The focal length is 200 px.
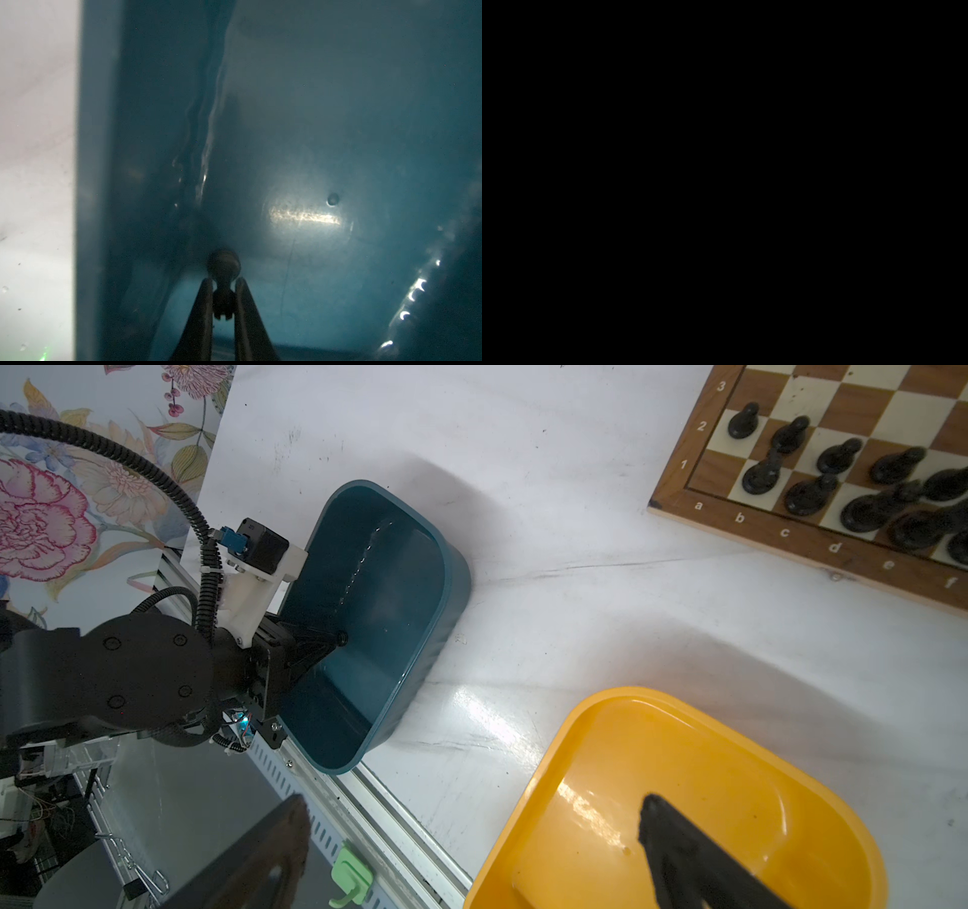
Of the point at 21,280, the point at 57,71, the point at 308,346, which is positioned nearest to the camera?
the point at 57,71

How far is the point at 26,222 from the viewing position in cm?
9.7

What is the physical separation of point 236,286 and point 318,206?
5.5 centimetres

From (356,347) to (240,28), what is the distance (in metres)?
0.186

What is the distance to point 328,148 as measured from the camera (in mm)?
99

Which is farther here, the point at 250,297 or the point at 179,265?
the point at 179,265

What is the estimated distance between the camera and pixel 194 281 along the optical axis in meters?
0.112

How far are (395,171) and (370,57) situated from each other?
5.1cm

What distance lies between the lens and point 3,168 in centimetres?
8.8

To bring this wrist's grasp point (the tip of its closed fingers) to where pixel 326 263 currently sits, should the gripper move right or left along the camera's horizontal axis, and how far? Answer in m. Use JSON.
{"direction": "right", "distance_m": 0.056}

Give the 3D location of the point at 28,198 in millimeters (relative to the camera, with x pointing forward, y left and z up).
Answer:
(94, 107, -8)

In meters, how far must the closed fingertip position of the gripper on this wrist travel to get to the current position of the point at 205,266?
0.020

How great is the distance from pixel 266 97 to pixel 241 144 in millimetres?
22

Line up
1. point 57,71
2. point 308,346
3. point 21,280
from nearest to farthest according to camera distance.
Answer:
point 57,71, point 21,280, point 308,346

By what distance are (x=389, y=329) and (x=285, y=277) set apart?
0.079 metres

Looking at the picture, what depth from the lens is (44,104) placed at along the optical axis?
0.082 metres

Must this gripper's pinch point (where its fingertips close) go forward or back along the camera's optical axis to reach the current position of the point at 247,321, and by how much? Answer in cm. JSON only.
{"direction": "back", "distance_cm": 2.5}

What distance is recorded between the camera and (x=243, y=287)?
0.285ft

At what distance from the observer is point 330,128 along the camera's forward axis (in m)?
0.096

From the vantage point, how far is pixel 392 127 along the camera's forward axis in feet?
0.323

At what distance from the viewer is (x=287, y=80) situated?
88mm

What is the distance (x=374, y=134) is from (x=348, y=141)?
12mm

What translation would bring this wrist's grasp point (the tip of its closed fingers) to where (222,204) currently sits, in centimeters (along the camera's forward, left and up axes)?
(0.7, 0.1, 3.7)

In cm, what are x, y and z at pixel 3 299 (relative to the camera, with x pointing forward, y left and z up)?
(10.9, 13.9, -6.5)

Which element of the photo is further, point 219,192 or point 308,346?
point 308,346

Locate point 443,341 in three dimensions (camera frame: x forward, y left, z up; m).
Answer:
(0.123, -0.110, -0.083)

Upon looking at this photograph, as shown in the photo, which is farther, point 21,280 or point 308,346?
point 308,346
